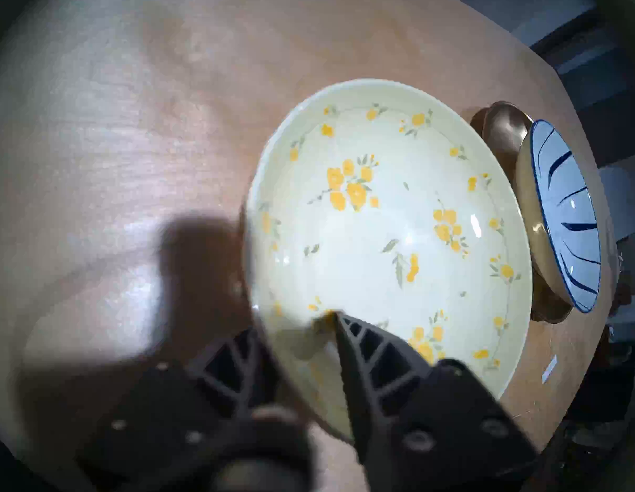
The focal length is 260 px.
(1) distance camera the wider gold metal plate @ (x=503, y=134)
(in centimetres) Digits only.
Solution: 24.0
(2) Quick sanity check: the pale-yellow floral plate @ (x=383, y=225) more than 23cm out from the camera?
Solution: no
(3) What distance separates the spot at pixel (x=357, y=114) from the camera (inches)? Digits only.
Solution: 4.6
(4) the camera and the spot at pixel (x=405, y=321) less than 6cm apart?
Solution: no
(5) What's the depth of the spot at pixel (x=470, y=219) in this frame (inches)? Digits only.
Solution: 6.0
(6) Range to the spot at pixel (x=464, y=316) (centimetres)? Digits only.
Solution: 14.9
